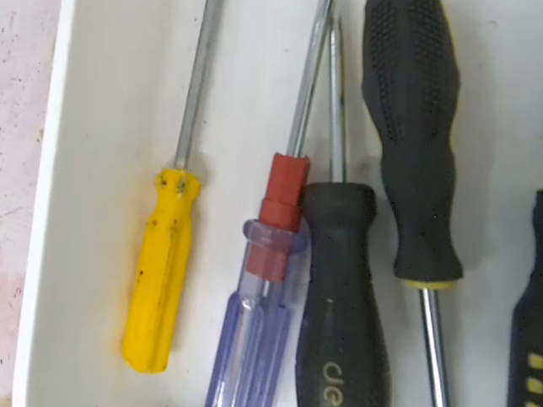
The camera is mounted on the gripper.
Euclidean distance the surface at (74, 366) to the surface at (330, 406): 8 centimetres.
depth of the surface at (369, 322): 19 centimetres.
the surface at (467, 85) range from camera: 20 centimetres.
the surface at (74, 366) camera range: 18 centimetres.
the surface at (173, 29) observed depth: 22 centimetres.
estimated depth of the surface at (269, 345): 20 centimetres.
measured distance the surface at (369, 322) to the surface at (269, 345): 3 centimetres.
